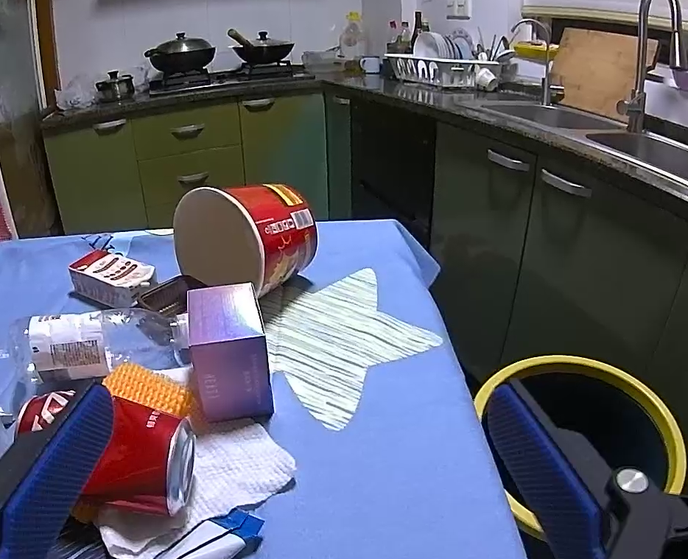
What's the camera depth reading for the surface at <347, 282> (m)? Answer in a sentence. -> From the look of it, the surface at <347, 282> is 0.519 metres from the camera.
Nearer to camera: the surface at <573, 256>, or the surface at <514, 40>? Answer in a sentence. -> The nearer to the camera, of the surface at <573, 256> and the surface at <514, 40>, is the surface at <573, 256>.
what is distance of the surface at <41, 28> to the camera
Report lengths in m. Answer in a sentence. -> The distance between the camera and the surface at <41, 28> comes out to 1.557 metres.
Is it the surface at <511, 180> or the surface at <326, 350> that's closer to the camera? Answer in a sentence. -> Comparing how far the surface at <511, 180> and the surface at <326, 350> are from the camera, the nearer is the surface at <326, 350>.
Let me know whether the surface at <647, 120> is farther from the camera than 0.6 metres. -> Yes
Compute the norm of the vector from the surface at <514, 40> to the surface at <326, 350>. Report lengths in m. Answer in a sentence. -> The estimated distance from the surface at <326, 350> to the surface at <514, 40> is 1.641 metres.
